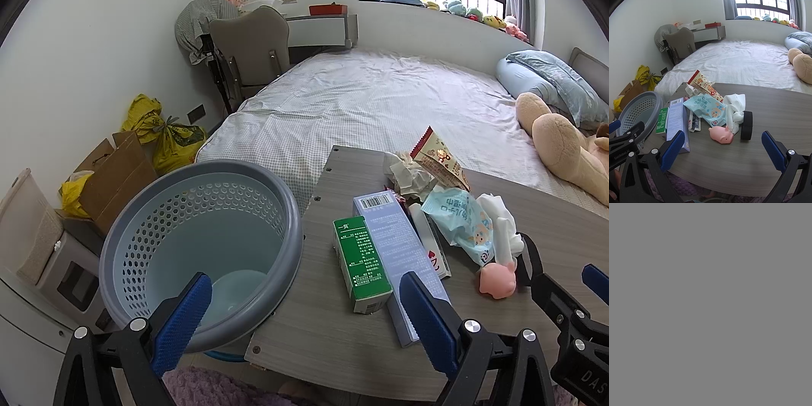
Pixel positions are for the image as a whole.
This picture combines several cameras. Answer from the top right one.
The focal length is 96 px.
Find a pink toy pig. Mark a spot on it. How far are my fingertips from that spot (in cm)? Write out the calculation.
Where the fingertips would meet: at (724, 130), depth ≈ 12.9 cm
Pink toy pig: at (721, 135), depth ≈ 17.6 cm
Forward = object depth − fingertip depth = 17.6 − 12.9 = 4.7 cm
Right of the fingertips ≈ -0.4 cm
Down from the fingertips ≈ 2.2 cm
Distance = √(forward² + right² + down²) = √(4.7² + (-0.4)² + 2.2²) = 5.2 cm
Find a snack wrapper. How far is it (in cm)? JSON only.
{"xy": [704, 86], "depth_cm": 23.4}
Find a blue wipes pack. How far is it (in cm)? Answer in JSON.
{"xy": [707, 111], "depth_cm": 21.3}
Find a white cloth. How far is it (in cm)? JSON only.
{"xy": [736, 109], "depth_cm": 20.9}
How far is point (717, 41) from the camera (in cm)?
127.0
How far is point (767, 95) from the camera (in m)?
0.27
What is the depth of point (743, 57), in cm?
73.0
